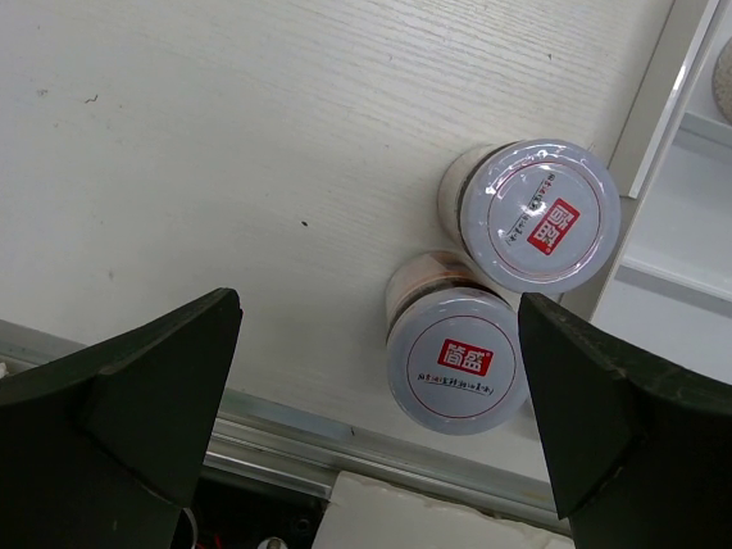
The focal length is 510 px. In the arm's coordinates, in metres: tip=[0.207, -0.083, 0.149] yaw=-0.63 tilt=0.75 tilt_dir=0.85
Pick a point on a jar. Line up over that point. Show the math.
Jar: at (457, 376)
Spot straight below the gripper: (366, 241)
Gap right in the image ~ 0.034 m
Gap up in the image ~ -0.043 m
Image right, in the arm's axes = (cos(yaw), sin(yaw)) = (cos(-0.63), sin(-0.63)) = (0.808, -0.589)
Image up, in the arm's axes = (-sin(yaw), cos(yaw)) = (0.589, 0.808)
Move = gap right * image right + gap up * image up = 0.034 * (0.808, -0.589) + (-0.043) * (0.589, 0.808) = (0.002, -0.055) m
Goal = tip + move = (0.207, -0.083) + (0.002, -0.055) = (0.209, -0.138) m
Distance to move = sqrt(0.002**2 + (-0.055)**2) = 0.055 m
Lined up before moving (within 0.02 m)? 0.055 >= 0.02, so no
